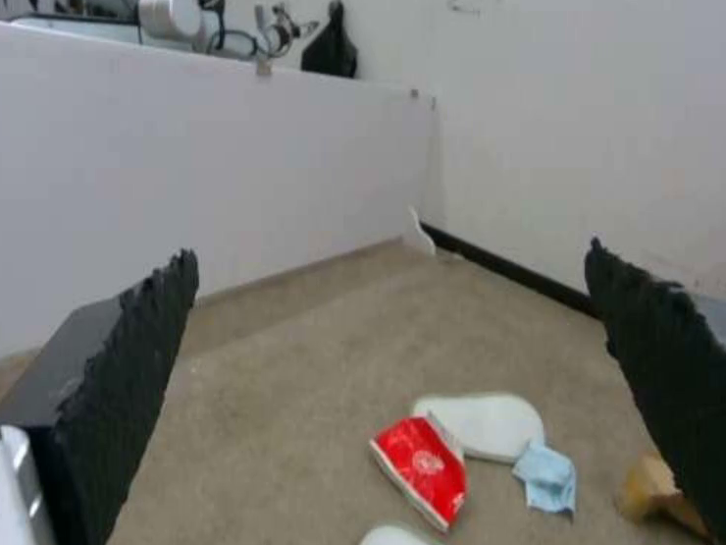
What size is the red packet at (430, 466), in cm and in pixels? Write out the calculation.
Physical span ≈ 10.5 cm
Edges: (403, 490), (458, 443)
Span in the image = sqrt((458 - 403)^2 + (490 - 443)^2) = 72 px
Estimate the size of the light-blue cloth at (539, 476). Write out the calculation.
Physical span ≈ 9.7 cm
Edges: (516, 476), (576, 478)
Span in the image = sqrt((576 - 516)^2 + (478 - 476)^2) = 60 px
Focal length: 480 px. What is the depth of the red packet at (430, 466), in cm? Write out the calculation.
Distance = focal length * physical span / span in the image = 480 * 10.5 / 72 = 70.0 cm
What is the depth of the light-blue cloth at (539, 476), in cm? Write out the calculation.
Distance = focal length * physical span / span in the image = 480 * 9.7 / 60 = 77.6 cm
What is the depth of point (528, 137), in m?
1.582
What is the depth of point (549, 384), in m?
1.106
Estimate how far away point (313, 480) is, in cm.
72.3
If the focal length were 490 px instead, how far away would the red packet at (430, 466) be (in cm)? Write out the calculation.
Distance = focal length * physical span / span in the image = 490 * 10.5 / 72 = 71.5 cm
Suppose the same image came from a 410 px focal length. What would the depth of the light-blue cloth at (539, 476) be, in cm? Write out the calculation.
Distance = focal length * physical span / span in the image = 410 * 9.7 / 60 = 66.3 cm
